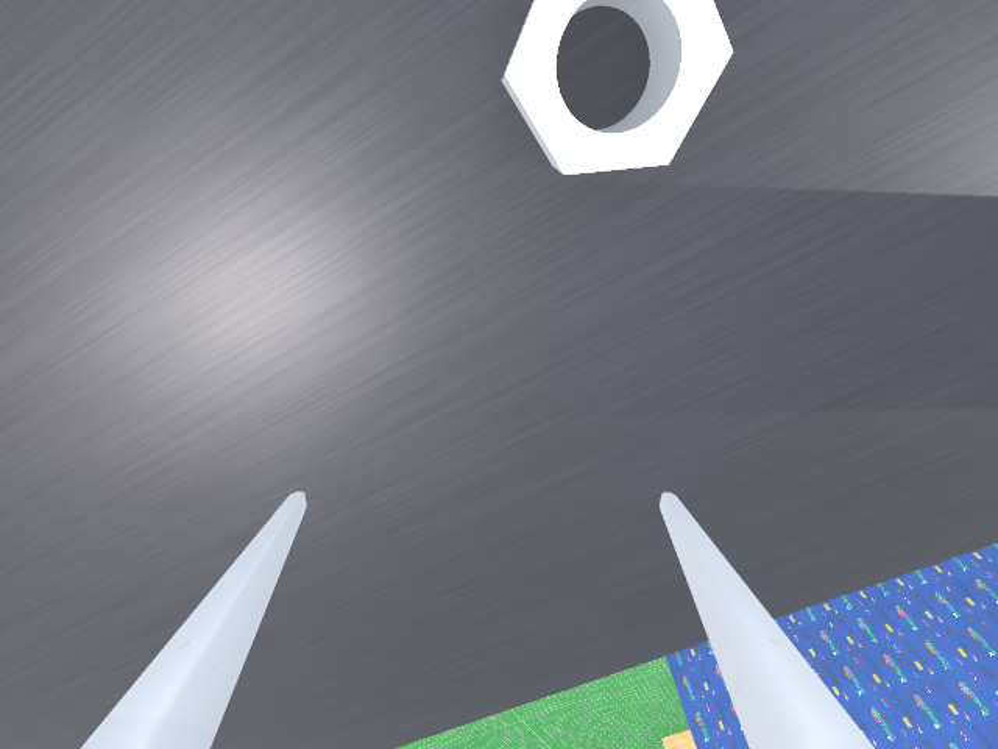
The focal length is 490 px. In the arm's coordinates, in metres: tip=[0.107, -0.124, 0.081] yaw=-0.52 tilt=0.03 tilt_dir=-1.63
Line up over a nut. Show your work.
Nut: at (663, 102)
Spot straight below the gripper: (483, 371)
Gap right in the image ≈ 0.036 m
Gap up in the image ≈ 0.072 m
Image right, in the arm's axes = (cos(yaw), sin(yaw)) = (cos(-0.52), sin(-0.52)) = (0.868, -0.497)
Image up, in the arm's axes = (-sin(yaw), cos(yaw)) = (0.497, 0.868)
Move = gap right · image right + gap up · image up = 0.036 · (0.868, -0.497) + 0.072 · (0.497, 0.868) = (0.067, 0.045) m
Goal = tip + move = (0.107, -0.124) + (0.067, 0.045) = (0.174, -0.079) m
Distance to move = √(0.067² + 0.045²) = 0.081 m
Lined up to begin with (within 0.02 m)? 0.081 ≥ 0.02, so no
